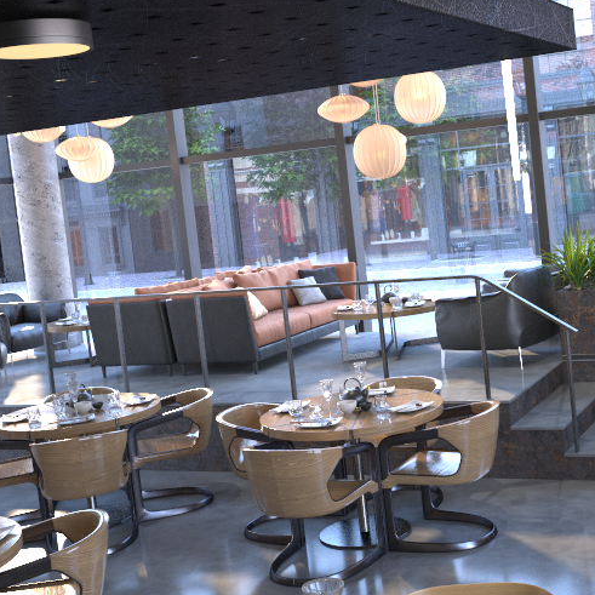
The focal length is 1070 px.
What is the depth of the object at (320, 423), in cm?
607.2
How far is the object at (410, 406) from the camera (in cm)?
621.1
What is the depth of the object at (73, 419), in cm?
688.4
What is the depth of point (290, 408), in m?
6.553
